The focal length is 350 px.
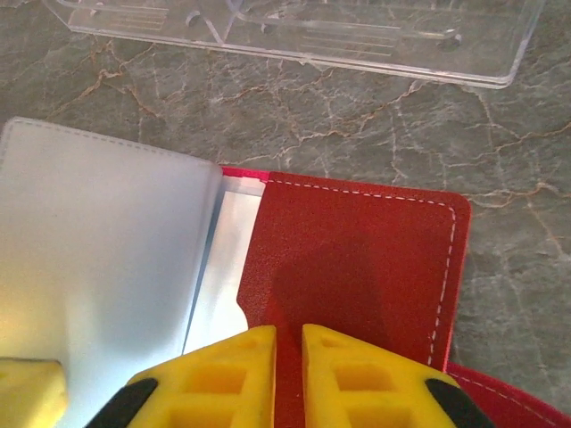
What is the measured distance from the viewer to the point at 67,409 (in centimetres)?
8.7

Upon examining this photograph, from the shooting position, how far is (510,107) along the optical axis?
0.09 meters

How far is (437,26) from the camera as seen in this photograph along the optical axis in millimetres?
105

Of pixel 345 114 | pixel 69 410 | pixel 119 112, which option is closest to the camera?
pixel 69 410

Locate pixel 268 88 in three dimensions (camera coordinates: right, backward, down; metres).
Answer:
(-0.007, -0.123, -0.043)

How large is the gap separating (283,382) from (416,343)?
0.121 ft

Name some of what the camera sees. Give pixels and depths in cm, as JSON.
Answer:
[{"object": "sleeve", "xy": [99, 242], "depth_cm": 8.9}, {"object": "whitish credit card", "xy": [222, 267], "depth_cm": 10.7}]

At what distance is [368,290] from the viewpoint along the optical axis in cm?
8.9

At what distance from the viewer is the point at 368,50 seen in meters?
0.11

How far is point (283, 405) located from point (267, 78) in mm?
104

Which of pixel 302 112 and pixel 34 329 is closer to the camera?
pixel 34 329

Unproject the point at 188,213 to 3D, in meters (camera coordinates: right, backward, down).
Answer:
(-0.030, -0.104, 0.001)

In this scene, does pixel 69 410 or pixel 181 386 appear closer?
pixel 181 386

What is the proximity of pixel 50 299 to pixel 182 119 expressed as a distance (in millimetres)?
78

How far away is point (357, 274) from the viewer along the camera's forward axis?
0.298 feet

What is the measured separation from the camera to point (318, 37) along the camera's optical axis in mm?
120

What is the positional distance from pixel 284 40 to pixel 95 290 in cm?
10.1

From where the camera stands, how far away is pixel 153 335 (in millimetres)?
97
